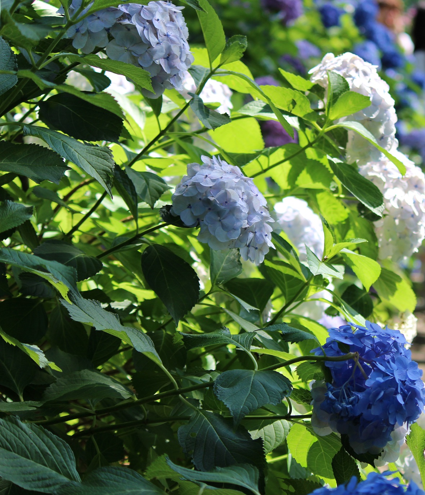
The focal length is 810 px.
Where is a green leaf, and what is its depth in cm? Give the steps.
Location: (110, 325)
Endpoints: (61, 300), (160, 360)
Size in pixels = sqrt((160 - 61)^2 + (360 - 300)^2) = 116 px
Actual size ≈ 13.2 cm
Distance = focal length * actual size / size in pixels = 810 * 13.2 / 116 = 92.2 cm
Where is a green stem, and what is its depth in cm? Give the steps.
Location: (130, 240)
Endpoints: (96, 257), (167, 223)
Size in pixels = sqrt((167 - 96)^2 + (257 - 223)^2) = 79 px
Actual size ≈ 10.8 cm
Distance = focal length * actual size / size in pixels = 810 * 10.8 / 79 = 110.7 cm
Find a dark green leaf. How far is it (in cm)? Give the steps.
Location: (78, 154)
Endpoints: (26, 125), (113, 173)
Size in pixels = sqrt((113 - 26)^2 + (173 - 125)^2) = 99 px
Actual size ≈ 11.9 cm
Distance = focal length * actual size / size in pixels = 810 * 11.9 / 99 = 97.4 cm
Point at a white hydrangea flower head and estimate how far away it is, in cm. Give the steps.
Location: (365, 116)
Endpoints: (343, 54), (382, 156)
Size in pixels = sqrt((382 - 343)^2 + (156 - 54)^2) = 109 px
Actual size ≈ 18.2 cm
Distance = focal length * actual size / size in pixels = 810 * 18.2 / 109 = 135.2 cm
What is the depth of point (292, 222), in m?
1.507
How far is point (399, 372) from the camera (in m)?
0.921
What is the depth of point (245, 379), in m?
0.921
